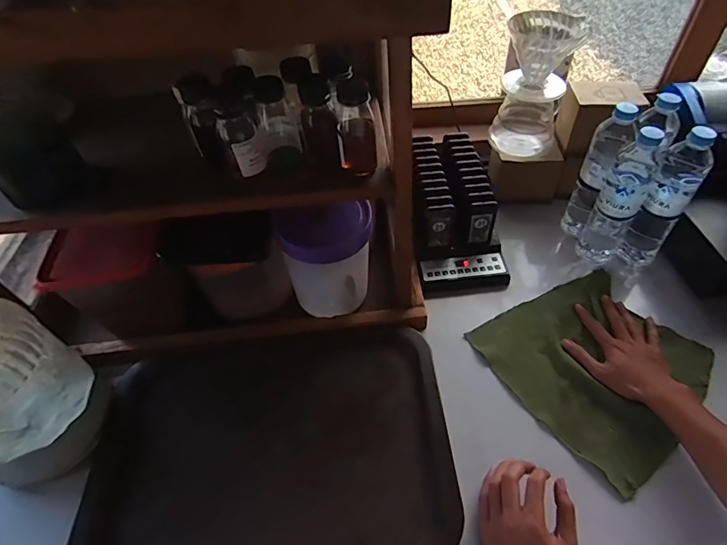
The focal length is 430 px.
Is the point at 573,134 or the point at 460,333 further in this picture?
the point at 573,134

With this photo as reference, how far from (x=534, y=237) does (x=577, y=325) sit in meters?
0.271

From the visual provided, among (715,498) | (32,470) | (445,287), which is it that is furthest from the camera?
(445,287)

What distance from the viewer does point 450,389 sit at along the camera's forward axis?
566 millimetres

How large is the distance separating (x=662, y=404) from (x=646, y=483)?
9.5cm

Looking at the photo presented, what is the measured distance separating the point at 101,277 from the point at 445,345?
1.484 ft

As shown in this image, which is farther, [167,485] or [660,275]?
[660,275]

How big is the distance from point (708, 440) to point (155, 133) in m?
0.753

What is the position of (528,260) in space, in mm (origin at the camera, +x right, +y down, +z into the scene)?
(371, -27, 924)

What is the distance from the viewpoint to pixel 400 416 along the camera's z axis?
559 millimetres

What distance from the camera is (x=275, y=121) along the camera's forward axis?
1.484 feet

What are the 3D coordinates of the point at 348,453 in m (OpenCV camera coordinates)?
(-0.016, 0.224, 0.531)

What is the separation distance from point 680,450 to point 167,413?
62.9 centimetres

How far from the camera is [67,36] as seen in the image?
31.8cm

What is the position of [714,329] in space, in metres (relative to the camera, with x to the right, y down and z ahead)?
(0.563, 0.091, 0.634)

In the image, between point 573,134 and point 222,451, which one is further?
point 573,134

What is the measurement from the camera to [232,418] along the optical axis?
21.54 inches

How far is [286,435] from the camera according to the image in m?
0.536

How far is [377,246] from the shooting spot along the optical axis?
641 mm

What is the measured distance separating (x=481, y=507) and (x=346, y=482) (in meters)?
0.157

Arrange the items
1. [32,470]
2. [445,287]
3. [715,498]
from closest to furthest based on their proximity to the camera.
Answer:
[715,498] < [32,470] < [445,287]

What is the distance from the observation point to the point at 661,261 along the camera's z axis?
684 mm

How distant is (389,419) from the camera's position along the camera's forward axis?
0.558 m
